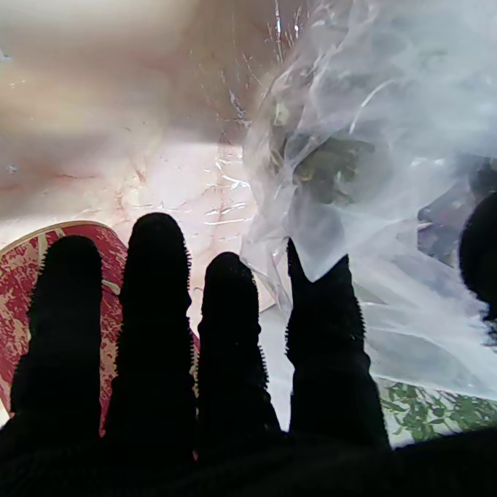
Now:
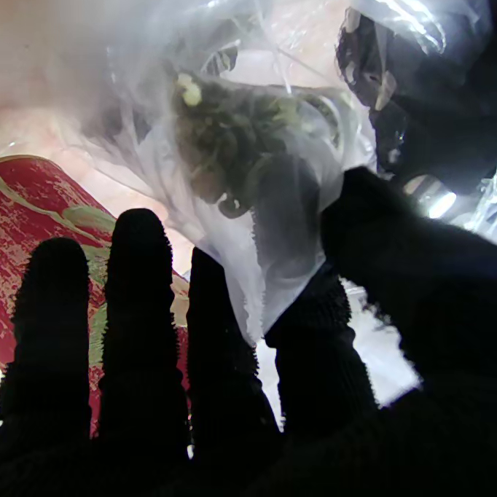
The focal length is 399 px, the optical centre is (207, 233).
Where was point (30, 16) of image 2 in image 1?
[139, 105]
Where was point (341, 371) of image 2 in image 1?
on the gripper
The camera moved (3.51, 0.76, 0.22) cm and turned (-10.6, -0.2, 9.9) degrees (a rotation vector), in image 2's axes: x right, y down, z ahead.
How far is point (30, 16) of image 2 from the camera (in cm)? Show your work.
In image 1: (139, 105)
Lens distortion: small
Without the rotation = (139, 105) rotated by (10.6, 0.2, -9.9) degrees = (106, 33)
Disparity in x = 106 − 30 = 76 px
Pixels from centre = 106 − 207 = -101 px
Depth = (focal length × move right − pixels from centre × move ahead) ÷ disparity = (399 × 3.51 − (-101) × 0.22) ÷ 76 = (1400.49 − (-22.22)) ÷ 76 = 1422.71 ÷ 76 = 18.7 cm
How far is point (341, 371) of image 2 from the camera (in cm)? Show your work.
In image 1: it moves with the camera, so can't triangulate
Depth ≈ 10.2 cm
